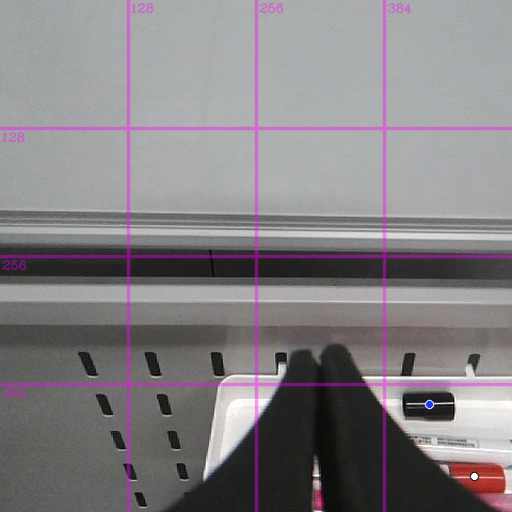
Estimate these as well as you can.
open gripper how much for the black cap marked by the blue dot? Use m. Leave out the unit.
0.02
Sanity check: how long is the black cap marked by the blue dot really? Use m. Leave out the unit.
0.03
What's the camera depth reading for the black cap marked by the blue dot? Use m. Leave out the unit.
0.34
